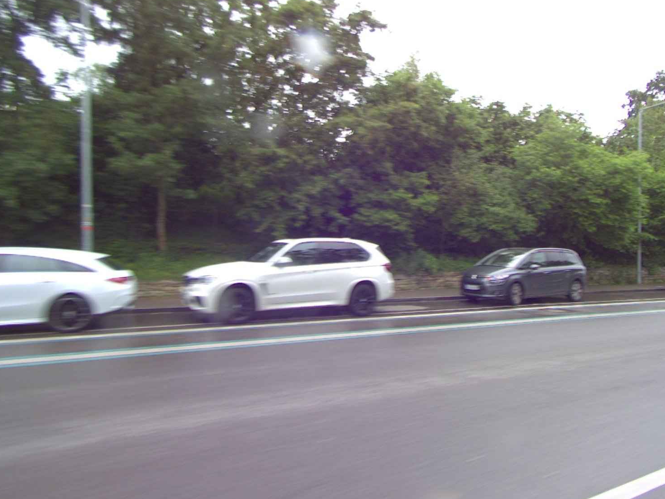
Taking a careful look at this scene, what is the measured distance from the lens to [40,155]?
11716 mm

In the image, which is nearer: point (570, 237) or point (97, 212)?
point (97, 212)

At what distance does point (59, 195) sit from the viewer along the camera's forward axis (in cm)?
1212

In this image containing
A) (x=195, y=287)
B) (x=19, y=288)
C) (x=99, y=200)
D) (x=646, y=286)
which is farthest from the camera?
(x=646, y=286)

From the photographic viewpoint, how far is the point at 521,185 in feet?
59.2

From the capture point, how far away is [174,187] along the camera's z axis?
13017 millimetres

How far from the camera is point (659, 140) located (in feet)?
97.9

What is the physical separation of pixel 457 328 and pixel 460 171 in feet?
33.9

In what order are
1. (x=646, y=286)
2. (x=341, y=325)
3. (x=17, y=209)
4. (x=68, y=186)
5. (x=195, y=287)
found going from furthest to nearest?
(x=646, y=286), (x=68, y=186), (x=17, y=209), (x=341, y=325), (x=195, y=287)

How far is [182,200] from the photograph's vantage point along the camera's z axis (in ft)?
50.4

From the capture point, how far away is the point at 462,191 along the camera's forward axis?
17.3 metres

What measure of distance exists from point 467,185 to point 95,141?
13231 mm

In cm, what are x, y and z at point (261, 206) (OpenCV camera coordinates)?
(-257, -151, 1618)

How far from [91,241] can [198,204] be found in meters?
4.21

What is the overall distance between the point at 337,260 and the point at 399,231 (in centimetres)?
657

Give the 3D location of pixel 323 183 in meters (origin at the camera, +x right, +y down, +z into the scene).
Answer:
(-0.28, -2.01, 14.03)

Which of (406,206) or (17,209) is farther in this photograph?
(406,206)

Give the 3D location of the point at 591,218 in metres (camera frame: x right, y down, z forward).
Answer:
(10.40, -1.20, 17.44)

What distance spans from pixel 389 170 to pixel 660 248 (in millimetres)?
21703

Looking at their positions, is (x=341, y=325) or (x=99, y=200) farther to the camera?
(x=99, y=200)

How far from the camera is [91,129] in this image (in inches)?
561

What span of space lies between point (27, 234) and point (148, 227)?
341 cm

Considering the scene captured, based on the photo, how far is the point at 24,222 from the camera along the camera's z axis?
1310 cm
